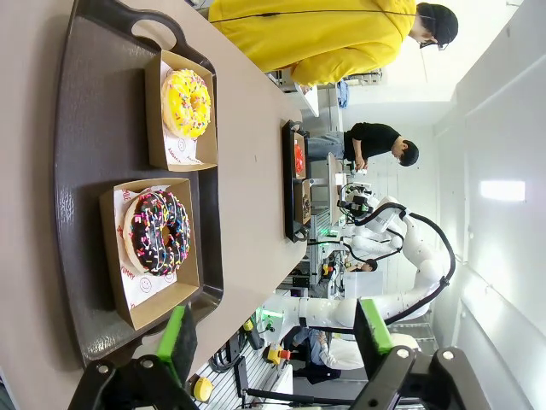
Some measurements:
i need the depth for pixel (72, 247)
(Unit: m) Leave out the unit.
0.24

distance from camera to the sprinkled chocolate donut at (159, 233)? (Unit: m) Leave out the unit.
0.31

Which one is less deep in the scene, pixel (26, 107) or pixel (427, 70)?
pixel (26, 107)

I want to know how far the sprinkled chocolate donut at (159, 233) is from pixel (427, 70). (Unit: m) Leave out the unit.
4.94

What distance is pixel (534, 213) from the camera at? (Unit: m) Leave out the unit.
1.93

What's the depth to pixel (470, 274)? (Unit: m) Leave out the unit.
3.16

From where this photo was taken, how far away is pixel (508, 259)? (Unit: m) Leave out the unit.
2.33

